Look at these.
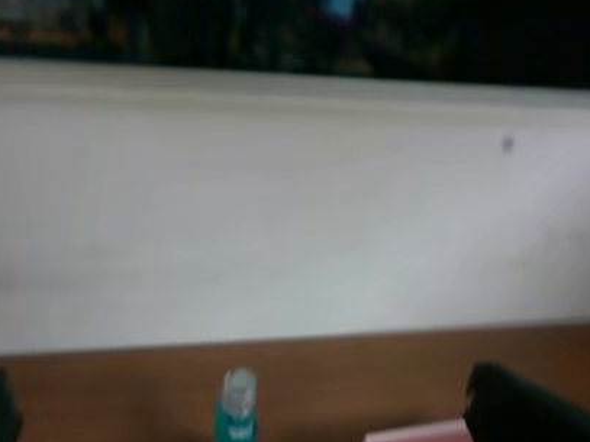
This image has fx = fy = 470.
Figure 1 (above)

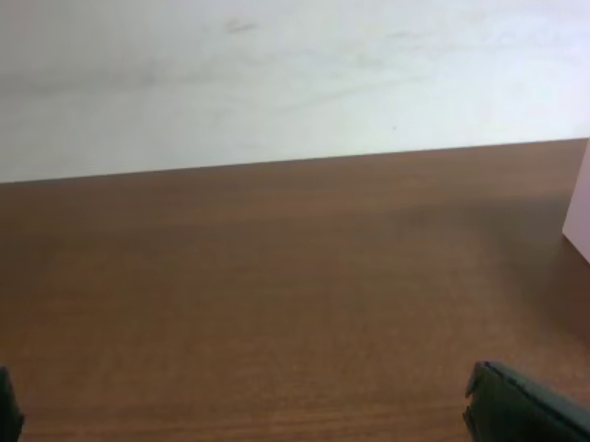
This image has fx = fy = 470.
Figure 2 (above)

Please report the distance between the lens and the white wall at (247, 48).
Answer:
564 millimetres
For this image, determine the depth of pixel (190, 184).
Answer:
584 millimetres
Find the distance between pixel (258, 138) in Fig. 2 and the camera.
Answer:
621 millimetres
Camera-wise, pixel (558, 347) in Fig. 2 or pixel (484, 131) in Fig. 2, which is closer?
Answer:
Pixel (558, 347) in Fig. 2
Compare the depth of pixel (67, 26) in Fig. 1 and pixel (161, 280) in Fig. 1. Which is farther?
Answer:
Pixel (161, 280) in Fig. 1
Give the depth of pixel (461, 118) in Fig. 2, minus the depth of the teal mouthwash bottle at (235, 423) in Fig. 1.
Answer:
191 millimetres
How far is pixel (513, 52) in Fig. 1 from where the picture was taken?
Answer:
621 millimetres
